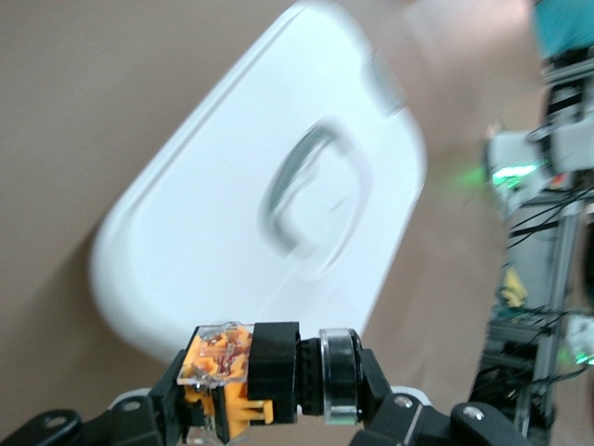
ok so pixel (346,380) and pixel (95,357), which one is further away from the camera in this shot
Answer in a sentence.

Pixel (95,357) is deeper.

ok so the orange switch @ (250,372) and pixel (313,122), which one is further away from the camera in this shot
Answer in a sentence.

Pixel (313,122) is deeper.

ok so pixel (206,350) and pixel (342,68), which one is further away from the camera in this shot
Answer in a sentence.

Pixel (342,68) is deeper.

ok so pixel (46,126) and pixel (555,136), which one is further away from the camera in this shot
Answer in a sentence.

Pixel (555,136) is deeper.

